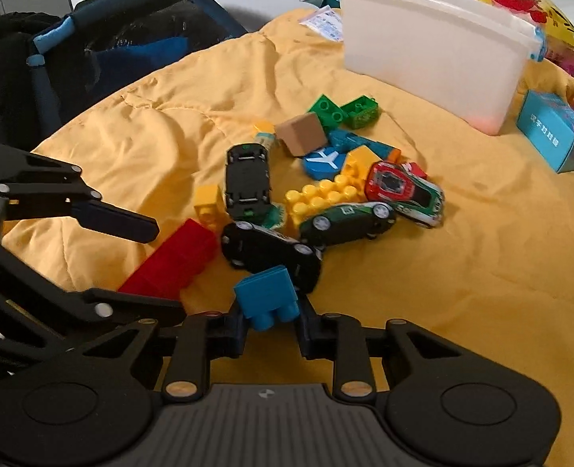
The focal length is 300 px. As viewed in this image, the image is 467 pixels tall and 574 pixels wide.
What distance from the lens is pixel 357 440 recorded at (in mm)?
42

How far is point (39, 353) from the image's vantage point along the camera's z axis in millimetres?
68

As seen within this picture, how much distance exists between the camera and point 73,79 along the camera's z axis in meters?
0.39

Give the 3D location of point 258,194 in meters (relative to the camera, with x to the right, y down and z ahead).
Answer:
(-0.019, -0.025, 0.192)

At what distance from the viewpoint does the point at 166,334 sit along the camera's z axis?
8.7 cm

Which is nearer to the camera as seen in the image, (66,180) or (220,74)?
(66,180)

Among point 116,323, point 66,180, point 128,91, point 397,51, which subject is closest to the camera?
point 116,323

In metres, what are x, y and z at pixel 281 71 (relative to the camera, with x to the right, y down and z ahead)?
(-0.005, -0.219, 0.362)

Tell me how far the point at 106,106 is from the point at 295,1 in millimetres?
774

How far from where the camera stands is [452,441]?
38 mm

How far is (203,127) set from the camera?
28.5 cm

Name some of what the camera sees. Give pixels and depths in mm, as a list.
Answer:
- small blue brick (268, 297): 112 mm
- black toy car (270, 251): 170 mm
- red brick (179, 259): 170 mm
- dark bag (74, 55): 376 mm

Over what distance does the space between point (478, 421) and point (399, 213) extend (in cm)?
16.8

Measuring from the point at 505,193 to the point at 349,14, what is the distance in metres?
0.29

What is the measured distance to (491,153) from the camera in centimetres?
26.0

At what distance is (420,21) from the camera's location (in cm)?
24.8

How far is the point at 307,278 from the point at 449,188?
6.01 inches

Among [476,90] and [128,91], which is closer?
[476,90]
